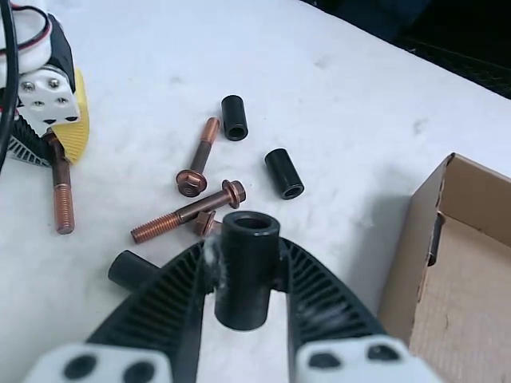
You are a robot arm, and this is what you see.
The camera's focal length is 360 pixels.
the upright black sleeve overall length (inches) = 1.6
the upright black sleeve depth from viewpoint (inches) = 4.7
object width the upright black sleeve (inches) = 0.8
